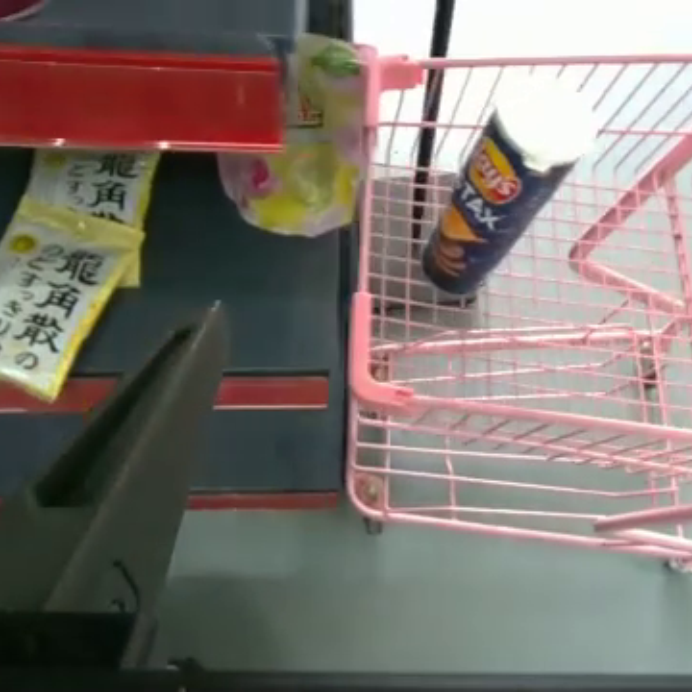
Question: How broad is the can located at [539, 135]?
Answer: about 6.4 centimeters

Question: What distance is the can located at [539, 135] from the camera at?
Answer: about 40.5 centimeters

